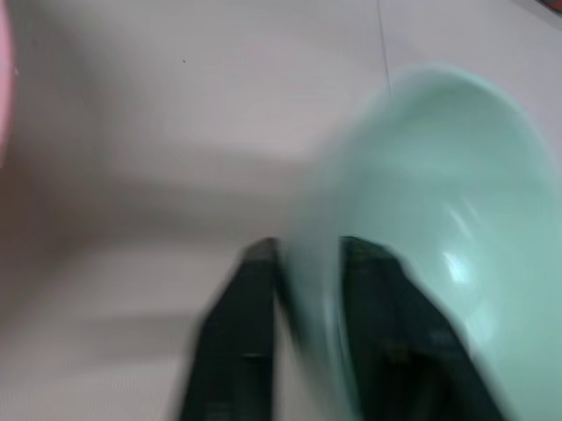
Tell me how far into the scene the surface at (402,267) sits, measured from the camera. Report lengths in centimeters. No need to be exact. 8cm, roughly.
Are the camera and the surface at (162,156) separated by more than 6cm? Yes
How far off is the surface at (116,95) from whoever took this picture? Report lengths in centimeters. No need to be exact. Roughly 13cm.
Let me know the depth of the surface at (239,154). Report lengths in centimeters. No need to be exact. Roughly 15cm from the viewpoint.
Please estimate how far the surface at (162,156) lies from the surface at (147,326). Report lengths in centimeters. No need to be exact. Just about 6cm.
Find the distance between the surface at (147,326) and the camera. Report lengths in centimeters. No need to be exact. The depth is 11cm.
